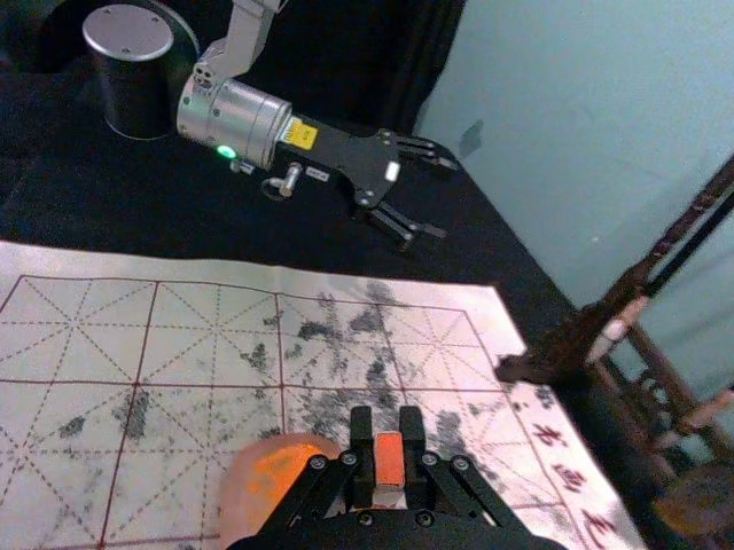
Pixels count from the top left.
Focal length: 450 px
Tell me how far it is between the block at (389,462) and the point at (421,314). Reply in plain English. Straight-line distance, the block at (389,462) to the point at (421,314): 31.2 centimeters.
Roughly how far is the point at (523,237) from the point at (655,55) in the actual scene? Answer in a sentence. The real-world distance between the point at (523,237) and the point at (655,55) is approximately 26.0 centimeters.
Which is at less depth: the block at (389,462) or the point at (523,237)? Answer in a sentence. Between the block at (389,462) and the point at (523,237), the one closer to the camera is the block at (389,462).
Is distance camera to the point at (313,353) smaller than 20 centimeters? no
does the point at (219,311) sit closer to the lens than the point at (421,314) does yes
